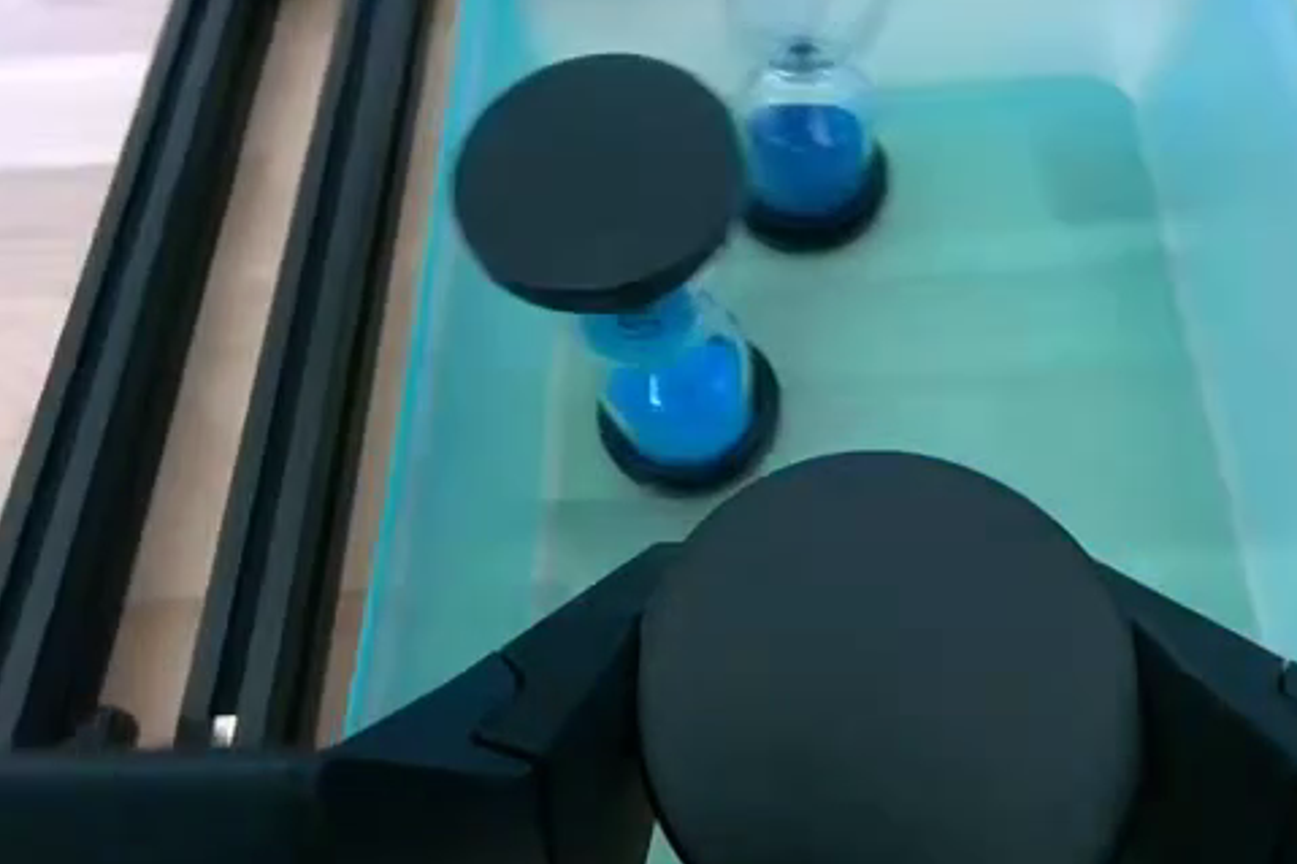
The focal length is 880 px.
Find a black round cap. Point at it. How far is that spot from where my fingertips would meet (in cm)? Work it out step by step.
Where the fingertips would meet: pixel (858, 584), depth ~ 11.0 cm
Black round cap: pixel (886, 694), depth ~ 7.7 cm
Ahead = object depth - fingertip depth = 7.7 - 11.0 = -3.3 cm
Right of the fingertips ~ 0.0 cm
Down from the fingertips ~ 0.4 cm
Distance = sqrt(ahead**2 + right**2 + down**2) = sqrt((-3.3)**2 + 0.0**2 + 0.4**2) = 3.3 cm
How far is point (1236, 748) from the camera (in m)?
0.065
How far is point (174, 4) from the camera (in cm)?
27.5
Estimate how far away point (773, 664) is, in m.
0.078
